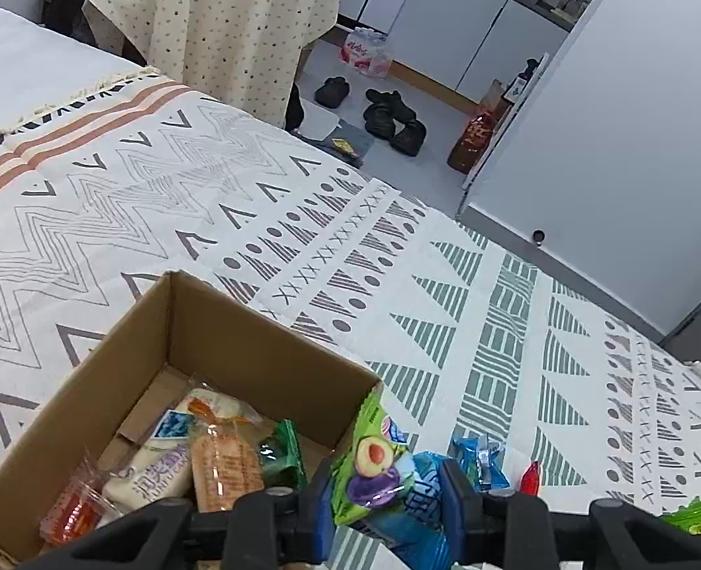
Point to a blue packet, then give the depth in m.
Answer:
(423, 534), 0.126 m

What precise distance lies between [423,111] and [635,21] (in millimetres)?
1293

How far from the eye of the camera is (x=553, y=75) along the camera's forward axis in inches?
51.72

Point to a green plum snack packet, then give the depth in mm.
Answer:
(371, 465), 130 mm

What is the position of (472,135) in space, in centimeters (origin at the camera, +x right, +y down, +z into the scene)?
(46.4, -59.8, 183.6)

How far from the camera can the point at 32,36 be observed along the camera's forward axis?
702 millimetres

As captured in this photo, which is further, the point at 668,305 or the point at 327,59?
the point at 327,59

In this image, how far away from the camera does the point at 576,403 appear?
0.497 metres

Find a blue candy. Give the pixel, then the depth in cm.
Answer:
[479, 461], 36.4 cm

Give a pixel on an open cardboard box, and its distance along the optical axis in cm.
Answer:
[264,342], 29.8 cm

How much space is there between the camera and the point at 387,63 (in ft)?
7.956

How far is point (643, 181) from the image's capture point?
53.00 inches

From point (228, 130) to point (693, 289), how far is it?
1592mm

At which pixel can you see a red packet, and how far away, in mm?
(530, 478), 373 mm

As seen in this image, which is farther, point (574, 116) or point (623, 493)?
point (574, 116)

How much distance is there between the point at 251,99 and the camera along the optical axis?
0.908 metres

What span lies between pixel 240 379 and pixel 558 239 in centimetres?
149.8

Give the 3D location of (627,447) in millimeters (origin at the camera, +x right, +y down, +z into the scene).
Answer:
(314, 178, 472)

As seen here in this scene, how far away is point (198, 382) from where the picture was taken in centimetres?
33.6

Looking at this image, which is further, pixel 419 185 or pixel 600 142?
pixel 419 185

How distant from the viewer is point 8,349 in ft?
1.011

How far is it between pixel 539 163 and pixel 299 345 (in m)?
1.420
